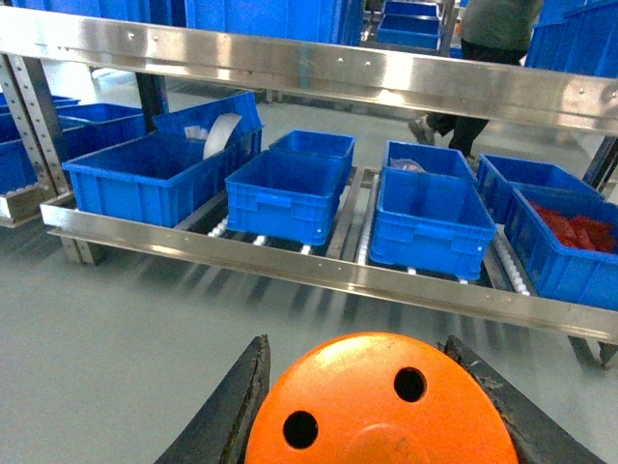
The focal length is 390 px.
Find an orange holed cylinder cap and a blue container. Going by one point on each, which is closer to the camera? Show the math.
Orange holed cylinder cap: pixel (372, 398), depth ≈ 6.6 cm
Blue container: pixel (435, 226), depth ≈ 107.8 cm
Compare the depths: 6.6 < 107.8
Answer: orange holed cylinder cap
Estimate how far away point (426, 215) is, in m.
1.508
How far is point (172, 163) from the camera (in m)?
1.612
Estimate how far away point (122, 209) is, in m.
1.197
